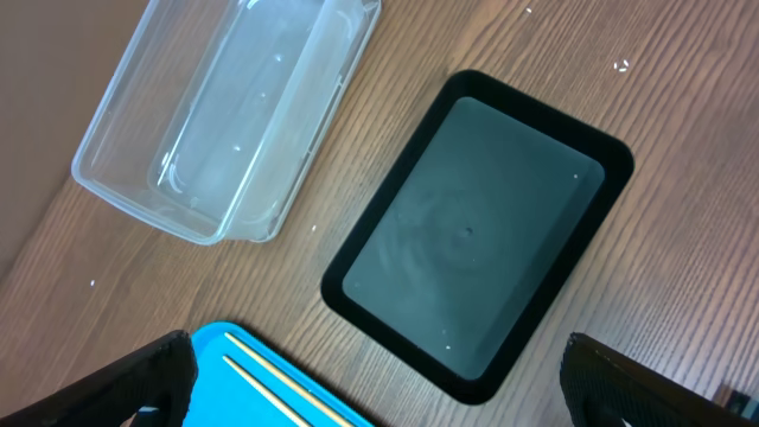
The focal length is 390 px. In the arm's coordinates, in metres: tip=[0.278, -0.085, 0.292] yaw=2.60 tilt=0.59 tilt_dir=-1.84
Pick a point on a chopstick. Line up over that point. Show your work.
Chopstick: pixel (304, 393)
Spot straight below the gripper: (431, 286)
Error right in the image: about -0.130 m
Error up in the image: about -0.110 m
Image right, in the arm's axes = (cos(yaw), sin(yaw)) = (cos(2.60), sin(2.60)) = (-0.857, 0.516)
Image up, in the arm's axes = (-sin(yaw), cos(yaw)) = (-0.516, -0.857)
Move = error right * image right + error up * image up = -0.130 * (-0.857, 0.516) + (-0.110) * (-0.516, -0.857) = (0.168, 0.027) m
New position = tip + move = (0.278, -0.085) + (0.168, 0.027) = (0.446, -0.058) m
Length of the move = sqrt(0.168^2 + 0.027^2) = 0.170 m
Already lined up (within 0.02 m)? 0.170 >= 0.02, so no
